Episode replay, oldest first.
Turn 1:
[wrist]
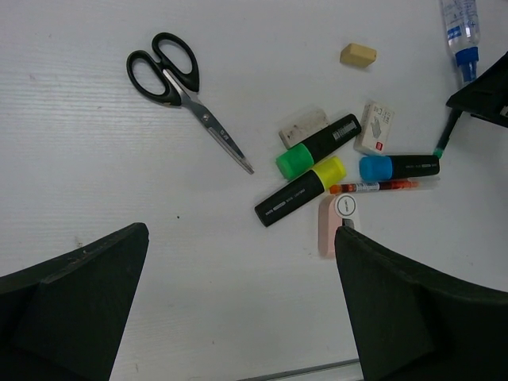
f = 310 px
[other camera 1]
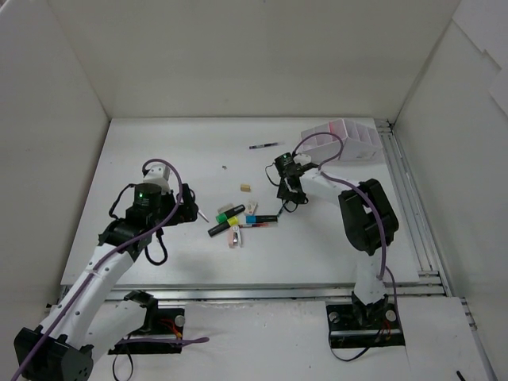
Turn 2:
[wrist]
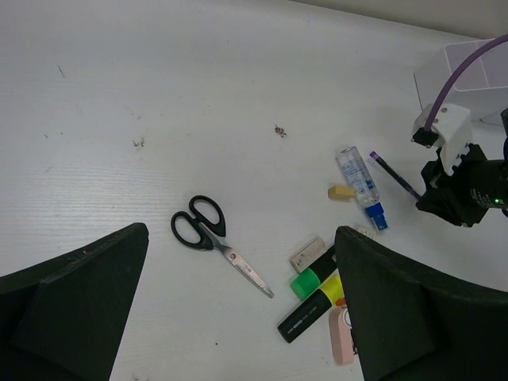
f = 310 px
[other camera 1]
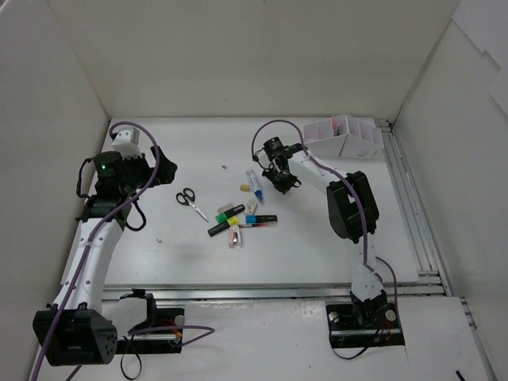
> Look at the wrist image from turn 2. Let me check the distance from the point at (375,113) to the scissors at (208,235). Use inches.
14.1 inches.
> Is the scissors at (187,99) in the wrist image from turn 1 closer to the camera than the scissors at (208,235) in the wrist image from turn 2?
Yes.
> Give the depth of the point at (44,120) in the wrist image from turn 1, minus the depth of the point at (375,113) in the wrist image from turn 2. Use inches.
-10.2 inches.
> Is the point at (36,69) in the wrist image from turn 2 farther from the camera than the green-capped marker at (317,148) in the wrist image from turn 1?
Yes.
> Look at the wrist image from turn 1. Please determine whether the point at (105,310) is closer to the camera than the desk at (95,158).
Yes.
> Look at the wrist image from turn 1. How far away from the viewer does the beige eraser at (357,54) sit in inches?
13.0 inches.
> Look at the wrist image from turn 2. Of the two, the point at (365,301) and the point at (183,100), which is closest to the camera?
The point at (365,301).
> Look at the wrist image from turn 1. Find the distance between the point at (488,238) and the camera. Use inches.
15.6 inches.
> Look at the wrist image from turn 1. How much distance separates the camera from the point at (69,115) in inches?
10.7 inches.
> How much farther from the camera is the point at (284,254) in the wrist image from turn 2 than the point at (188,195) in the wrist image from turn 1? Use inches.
4.2 inches.
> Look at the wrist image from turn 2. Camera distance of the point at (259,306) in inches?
14.8 inches.
